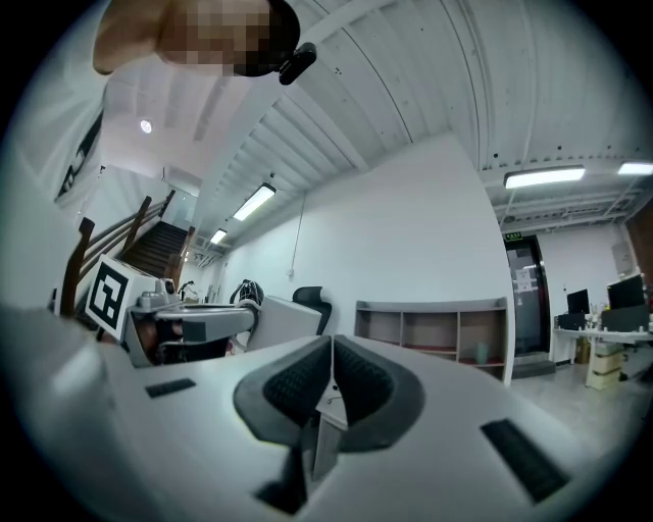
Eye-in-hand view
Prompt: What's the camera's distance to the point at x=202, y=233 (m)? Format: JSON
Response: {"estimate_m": 3.89}

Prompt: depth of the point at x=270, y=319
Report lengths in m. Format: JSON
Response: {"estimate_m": 0.16}

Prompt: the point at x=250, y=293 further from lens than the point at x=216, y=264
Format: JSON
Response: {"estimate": false}

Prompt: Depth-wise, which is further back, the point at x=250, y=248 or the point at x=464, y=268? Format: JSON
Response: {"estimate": "point at x=250, y=248"}

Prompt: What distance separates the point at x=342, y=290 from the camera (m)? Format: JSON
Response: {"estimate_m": 1.27}

